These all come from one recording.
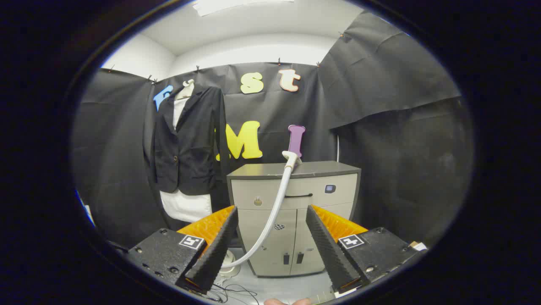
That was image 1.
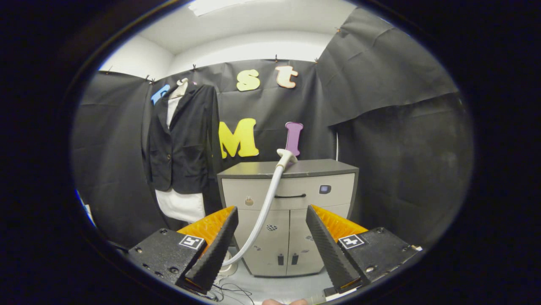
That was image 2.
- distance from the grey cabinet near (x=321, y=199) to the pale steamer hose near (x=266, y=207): 0.213 m.
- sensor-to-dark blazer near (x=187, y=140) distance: 0.532 m.
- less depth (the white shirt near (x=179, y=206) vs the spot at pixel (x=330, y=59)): The white shirt near (x=179, y=206).
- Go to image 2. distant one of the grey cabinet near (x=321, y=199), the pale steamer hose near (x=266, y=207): The grey cabinet.
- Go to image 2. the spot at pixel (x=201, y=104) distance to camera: 0.559 m.
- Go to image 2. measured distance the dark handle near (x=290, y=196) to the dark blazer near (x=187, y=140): 0.521 m.
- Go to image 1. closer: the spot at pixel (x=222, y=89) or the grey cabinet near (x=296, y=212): The grey cabinet near (x=296, y=212).
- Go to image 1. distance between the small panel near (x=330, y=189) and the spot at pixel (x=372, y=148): 0.404 m.
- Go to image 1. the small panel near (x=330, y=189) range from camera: 0.478 m.
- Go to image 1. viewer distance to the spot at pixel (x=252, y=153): 1.021 m.
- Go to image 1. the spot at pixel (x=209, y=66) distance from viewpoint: 1.016 m.
